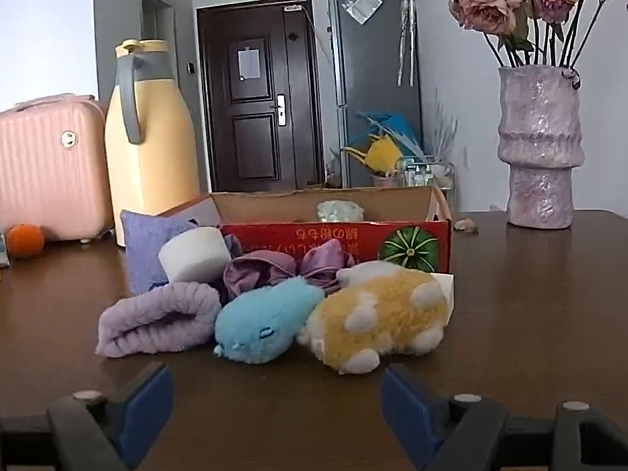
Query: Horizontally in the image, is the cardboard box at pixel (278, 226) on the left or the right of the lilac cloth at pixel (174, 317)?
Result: right
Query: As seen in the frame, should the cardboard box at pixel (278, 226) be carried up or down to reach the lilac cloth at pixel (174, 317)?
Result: down
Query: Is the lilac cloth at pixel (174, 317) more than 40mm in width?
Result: yes
